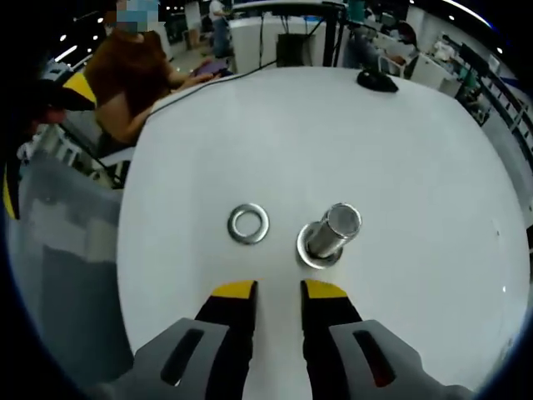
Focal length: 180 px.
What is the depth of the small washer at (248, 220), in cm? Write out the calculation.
Actual span ≈ 3.7 cm
Edge pixels: (248, 203), (248, 244)
Span in pixels = 244 − 203 = 41 px
Distance = focal length × actual span ÷ span in pixels = 180 × 3.7 ÷ 41 = 16.2 cm
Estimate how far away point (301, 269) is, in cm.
13.1
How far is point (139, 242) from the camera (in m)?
0.14
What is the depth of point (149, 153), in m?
0.20
